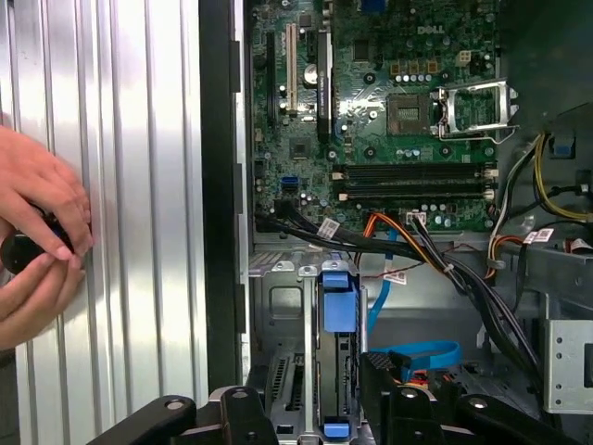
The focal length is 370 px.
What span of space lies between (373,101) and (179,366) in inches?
14.10

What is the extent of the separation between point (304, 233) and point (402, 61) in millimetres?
203

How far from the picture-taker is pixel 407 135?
0.369 meters

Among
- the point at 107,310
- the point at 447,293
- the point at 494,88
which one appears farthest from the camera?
the point at 107,310

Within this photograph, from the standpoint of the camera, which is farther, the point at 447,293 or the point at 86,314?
the point at 86,314

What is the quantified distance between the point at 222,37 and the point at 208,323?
17.6 centimetres

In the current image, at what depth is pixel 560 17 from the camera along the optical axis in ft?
0.914

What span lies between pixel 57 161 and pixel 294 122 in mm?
262

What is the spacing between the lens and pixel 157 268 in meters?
0.414

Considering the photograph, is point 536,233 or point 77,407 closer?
point 536,233

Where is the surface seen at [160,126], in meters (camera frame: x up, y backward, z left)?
(0.111, -0.407, 0.148)

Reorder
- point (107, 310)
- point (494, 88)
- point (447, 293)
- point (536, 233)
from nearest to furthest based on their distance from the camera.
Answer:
point (536, 233) < point (494, 88) < point (447, 293) < point (107, 310)

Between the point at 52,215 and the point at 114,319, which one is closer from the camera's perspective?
the point at 52,215

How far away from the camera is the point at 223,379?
23.1 centimetres

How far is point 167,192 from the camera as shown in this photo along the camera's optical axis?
1.342 ft

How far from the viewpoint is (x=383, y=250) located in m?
0.322

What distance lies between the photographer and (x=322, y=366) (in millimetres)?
249

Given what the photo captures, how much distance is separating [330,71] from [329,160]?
94mm

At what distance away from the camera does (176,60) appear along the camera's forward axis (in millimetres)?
402

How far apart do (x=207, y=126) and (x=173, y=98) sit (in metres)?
0.212

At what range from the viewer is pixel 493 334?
0.275m

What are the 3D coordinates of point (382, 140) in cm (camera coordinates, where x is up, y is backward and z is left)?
(8.7, -37.2, -8.9)

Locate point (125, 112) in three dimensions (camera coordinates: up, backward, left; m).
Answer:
(0.127, -0.408, 0.188)
